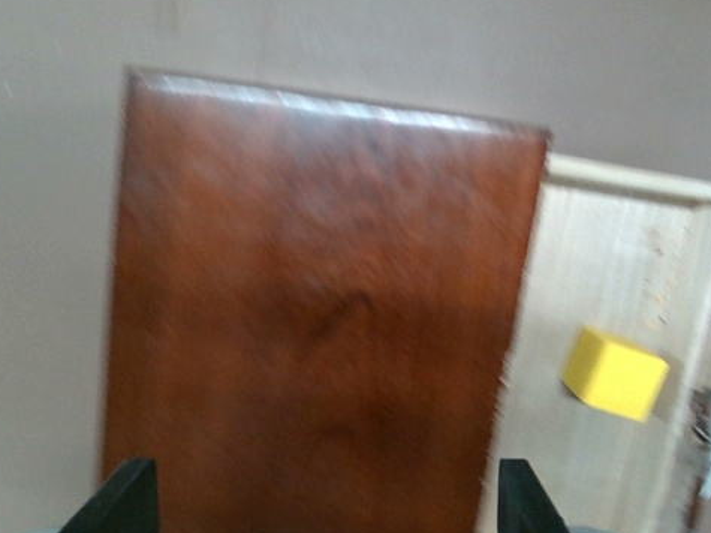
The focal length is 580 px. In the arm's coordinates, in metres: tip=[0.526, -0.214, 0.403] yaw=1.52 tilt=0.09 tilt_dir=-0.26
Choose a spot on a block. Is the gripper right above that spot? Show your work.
Block: at (611, 373)
Where the gripper would land: (354, 302)
Error right in the picture ≈ 0.182 m
Error up in the picture ≈ -0.068 m
Picture right, in the arm's axes = (cos(yaw), sin(yaw)) = (cos(1.52), sin(1.52)) = (0.051, 0.999)
Picture up, in the arm's axes = (-sin(yaw), cos(yaw)) = (-0.999, 0.051)
Move = error right × picture right + error up × picture up = 0.182 × (0.051, 0.999) + (-0.068) × (-0.999, 0.051) = (0.077, 0.178) m
Target = tip + move = (0.526, -0.214) + (0.077, 0.178) = (0.603, -0.036) m
Distance to move = √(0.077² + 0.178²) = 0.194 m
Lined up (within 0.02 m)? 0.194 ≥ 0.02, so no
